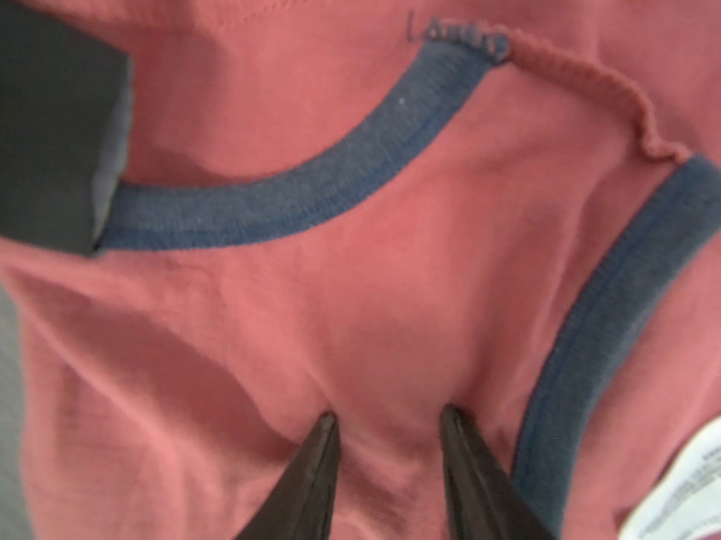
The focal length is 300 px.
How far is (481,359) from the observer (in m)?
0.100

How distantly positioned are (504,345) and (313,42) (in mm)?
101

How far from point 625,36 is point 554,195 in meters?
0.043

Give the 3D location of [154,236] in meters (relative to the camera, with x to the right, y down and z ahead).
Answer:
(-0.055, -0.008, 0.086)

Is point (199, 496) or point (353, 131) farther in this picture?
point (199, 496)

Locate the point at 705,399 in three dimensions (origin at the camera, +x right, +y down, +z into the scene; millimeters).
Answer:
(118, 42, 95)

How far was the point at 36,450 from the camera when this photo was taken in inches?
3.83

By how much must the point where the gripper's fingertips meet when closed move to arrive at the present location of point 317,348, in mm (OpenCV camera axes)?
(-21, -25, 5)

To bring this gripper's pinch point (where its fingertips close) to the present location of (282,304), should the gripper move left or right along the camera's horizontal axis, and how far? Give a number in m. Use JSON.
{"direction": "left", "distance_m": 0.031}

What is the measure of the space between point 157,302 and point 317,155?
62 mm

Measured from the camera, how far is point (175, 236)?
0.285 feet

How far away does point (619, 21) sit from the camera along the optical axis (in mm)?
73

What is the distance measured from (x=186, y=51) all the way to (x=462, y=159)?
77 mm

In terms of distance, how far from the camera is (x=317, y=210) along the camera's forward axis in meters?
0.087

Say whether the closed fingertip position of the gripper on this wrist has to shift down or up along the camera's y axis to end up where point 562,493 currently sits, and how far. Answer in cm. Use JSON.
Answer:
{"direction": "down", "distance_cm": 2.3}

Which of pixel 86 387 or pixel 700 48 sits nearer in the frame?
pixel 700 48

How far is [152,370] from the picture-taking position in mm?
97

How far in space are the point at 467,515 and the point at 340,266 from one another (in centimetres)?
7.0

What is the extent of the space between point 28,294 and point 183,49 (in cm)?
7.2

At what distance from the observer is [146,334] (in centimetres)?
9.6

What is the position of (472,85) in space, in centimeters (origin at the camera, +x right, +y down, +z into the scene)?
(3.0, -4.6, 7.8)

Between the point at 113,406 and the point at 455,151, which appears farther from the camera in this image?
the point at 113,406

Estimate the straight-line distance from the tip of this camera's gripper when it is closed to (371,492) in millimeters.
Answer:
29

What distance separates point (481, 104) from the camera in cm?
7.9

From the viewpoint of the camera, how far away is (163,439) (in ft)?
0.338
